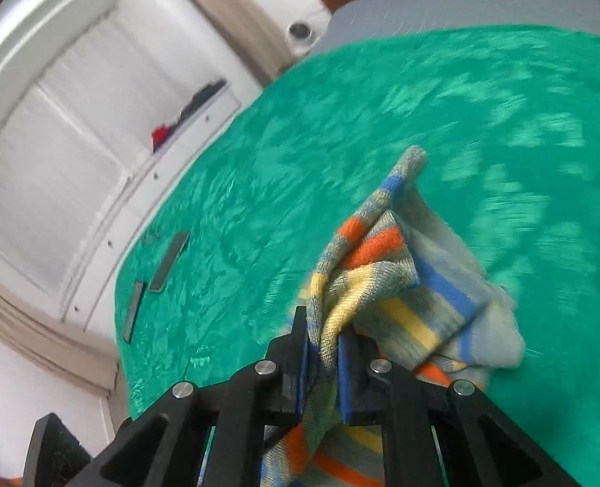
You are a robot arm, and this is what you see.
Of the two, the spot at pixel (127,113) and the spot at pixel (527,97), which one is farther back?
the spot at pixel (127,113)
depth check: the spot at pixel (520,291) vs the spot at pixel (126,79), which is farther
the spot at pixel (126,79)
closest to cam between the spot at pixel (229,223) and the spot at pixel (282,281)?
the spot at pixel (282,281)
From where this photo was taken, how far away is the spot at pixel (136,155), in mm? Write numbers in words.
two thousand eighty-nine millimetres
